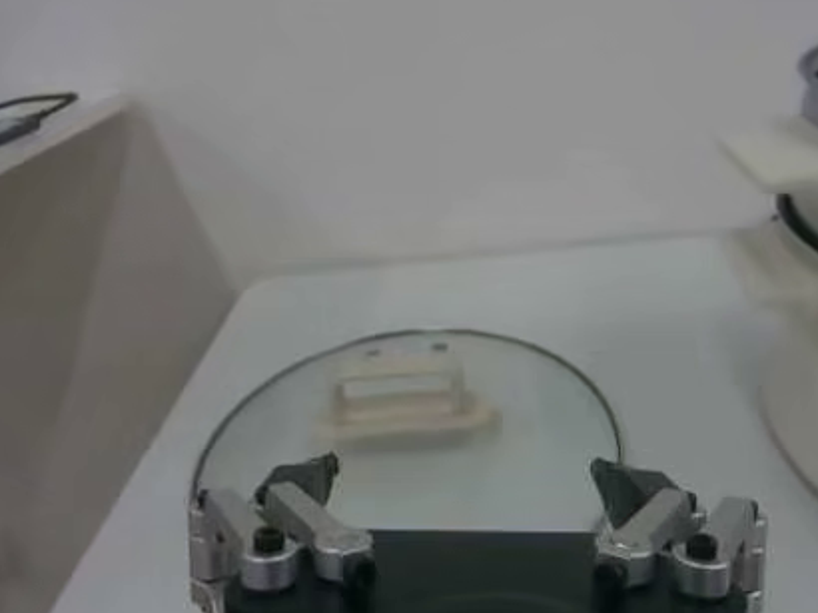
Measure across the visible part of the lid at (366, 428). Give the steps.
True size ≈ 28.2 cm
Edges: (219, 427), (618, 432)
Size in pixels = √((618 − 219)² + (432 − 427)²) = 399 px
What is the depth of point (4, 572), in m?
0.946
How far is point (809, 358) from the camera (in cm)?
34.6
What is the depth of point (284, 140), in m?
0.636
